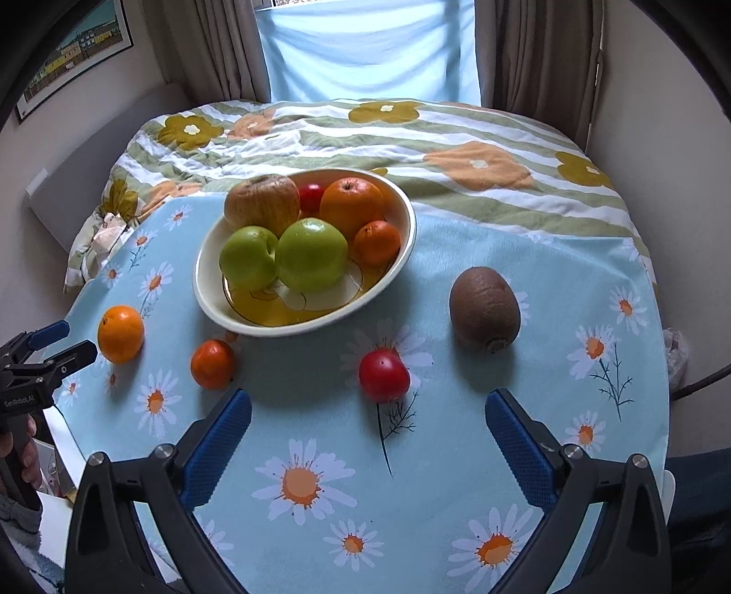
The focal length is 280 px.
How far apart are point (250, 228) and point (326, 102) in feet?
3.612

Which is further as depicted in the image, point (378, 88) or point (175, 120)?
point (378, 88)

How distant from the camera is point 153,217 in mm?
341

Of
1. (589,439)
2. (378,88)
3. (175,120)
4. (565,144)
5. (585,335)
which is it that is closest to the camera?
(589,439)

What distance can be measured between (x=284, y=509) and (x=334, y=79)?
64.73 inches

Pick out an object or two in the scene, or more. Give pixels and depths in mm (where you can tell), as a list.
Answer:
- kiwi [484,309]: 167 mm
- cream bowl [215,306]: 202 mm
- red fruit [384,375]: 162 mm
- brownish apple [262,201]: 208 mm
- flowered quilt [411,137]: 715 mm
- large orange [120,334]

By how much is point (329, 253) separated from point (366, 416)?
0.112 m

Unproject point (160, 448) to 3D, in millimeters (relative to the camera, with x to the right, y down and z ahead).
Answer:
(-64, 42, 62)

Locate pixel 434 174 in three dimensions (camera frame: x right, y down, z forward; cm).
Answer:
(15.6, -31.7, 57.6)

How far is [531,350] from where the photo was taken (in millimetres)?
182

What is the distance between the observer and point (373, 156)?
67.4 centimetres

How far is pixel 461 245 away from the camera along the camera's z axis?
0.241 meters

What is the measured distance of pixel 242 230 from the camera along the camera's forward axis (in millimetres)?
198

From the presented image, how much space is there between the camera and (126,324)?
195mm

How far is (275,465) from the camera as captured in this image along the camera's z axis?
0.525ft

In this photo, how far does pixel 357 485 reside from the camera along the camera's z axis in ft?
0.492

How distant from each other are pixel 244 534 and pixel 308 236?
0.705 ft

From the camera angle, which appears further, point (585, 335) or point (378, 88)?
point (378, 88)
